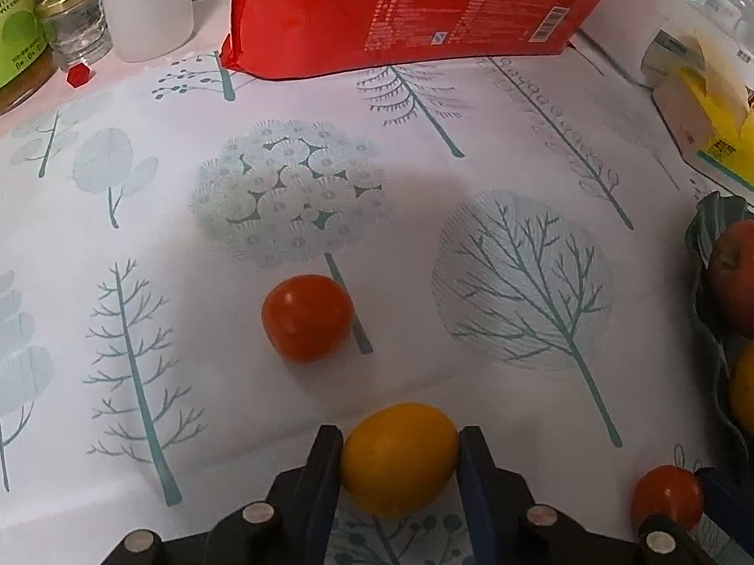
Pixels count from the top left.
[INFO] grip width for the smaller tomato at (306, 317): 29 millimeters
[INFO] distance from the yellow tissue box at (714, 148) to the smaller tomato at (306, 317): 333 millimeters
